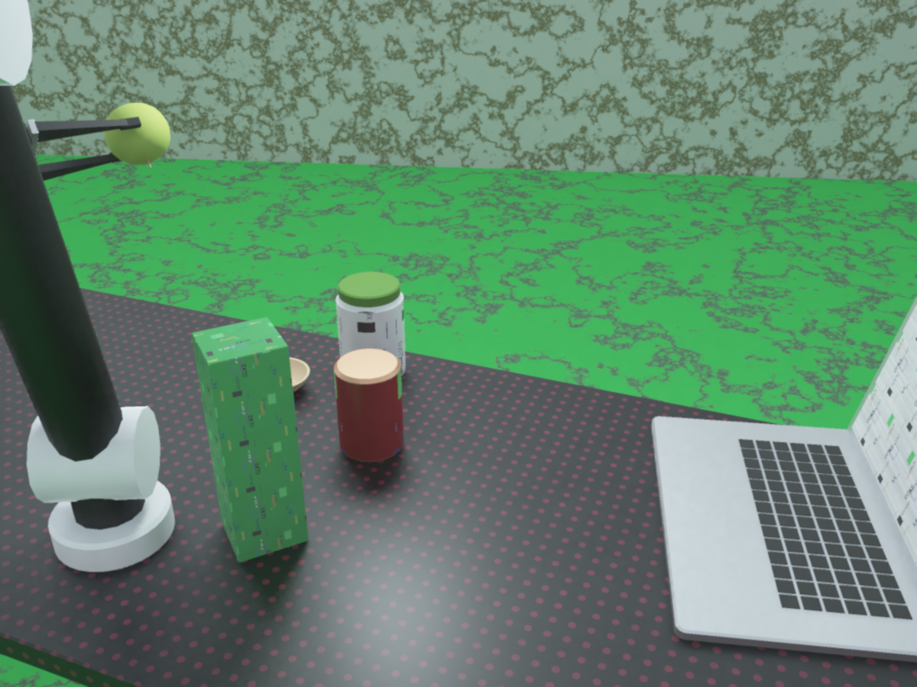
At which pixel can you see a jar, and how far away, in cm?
(371,314), 108.5 cm

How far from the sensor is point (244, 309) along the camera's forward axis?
9.442 feet

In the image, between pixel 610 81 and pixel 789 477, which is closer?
pixel 789 477

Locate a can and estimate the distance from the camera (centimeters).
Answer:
(369,404), 95.7 centimeters

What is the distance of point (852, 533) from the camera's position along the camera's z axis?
873mm

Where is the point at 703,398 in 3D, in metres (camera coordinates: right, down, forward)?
(0.666, 0.149, 2.407)

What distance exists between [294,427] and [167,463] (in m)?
0.258

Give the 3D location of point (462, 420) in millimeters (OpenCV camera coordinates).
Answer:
(5, 93, 1073)

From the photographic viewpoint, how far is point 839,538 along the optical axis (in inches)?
34.21

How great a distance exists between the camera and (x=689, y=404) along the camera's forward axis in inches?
93.69

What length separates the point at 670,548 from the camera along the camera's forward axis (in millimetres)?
856

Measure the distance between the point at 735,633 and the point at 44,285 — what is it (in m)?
0.635

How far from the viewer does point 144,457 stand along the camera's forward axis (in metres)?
0.837

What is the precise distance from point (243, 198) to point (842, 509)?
330.3 centimetres

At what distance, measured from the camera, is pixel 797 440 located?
1016mm

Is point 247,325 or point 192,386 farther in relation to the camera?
point 192,386

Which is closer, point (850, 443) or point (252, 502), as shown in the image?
point (252, 502)

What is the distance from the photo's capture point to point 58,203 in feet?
12.347

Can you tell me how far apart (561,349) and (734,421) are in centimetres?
157.8
